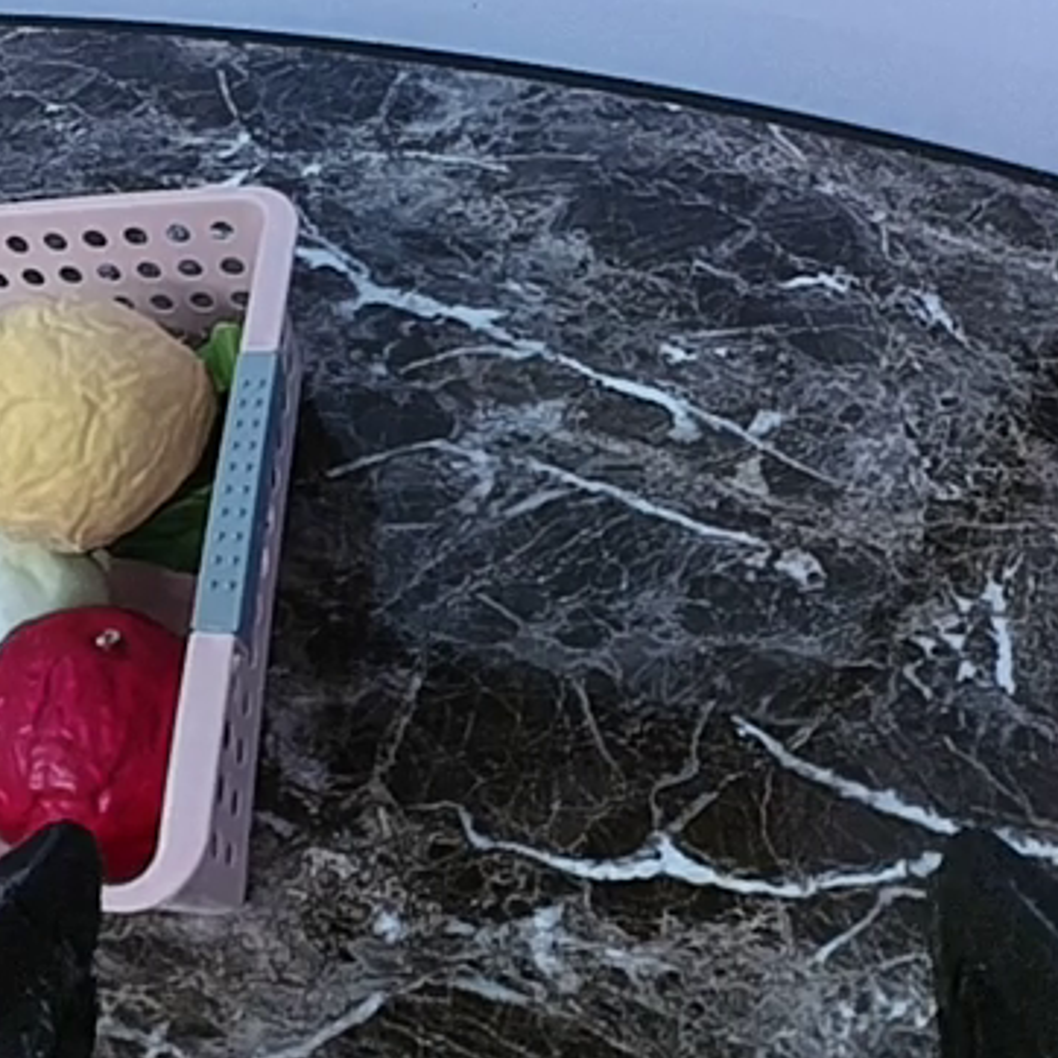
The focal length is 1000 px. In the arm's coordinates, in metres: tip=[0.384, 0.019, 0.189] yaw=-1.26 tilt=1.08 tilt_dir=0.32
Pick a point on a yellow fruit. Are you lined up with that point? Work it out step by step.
Yellow fruit: pixel (83, 407)
Where the gripper would land if lowered straight down: (528, 980)
Error right in the image ≈ -0.111 m
Error up in the image ≈ 0.124 m
Image right, in the arm's axes = (cos(yaw), sin(yaw)) = (cos(-1.26), sin(-1.26)) = (0.306, -0.952)
Image up, in the arm's axes = (-sin(yaw), cos(yaw)) = (0.952, 0.306)
Move = error right × image right + error up × image up = -0.111 × (0.306, -0.952) + 0.124 × (0.952, 0.306) = (0.084, 0.144) m
New position = tip + move = (0.384, 0.019) + (0.084, 0.144) = (0.468, 0.163) m
Length of the move = √(0.084² + 0.144²) = 0.167 m
Lined up (within 0.02 m)? 0.167 ≥ 0.02, so no
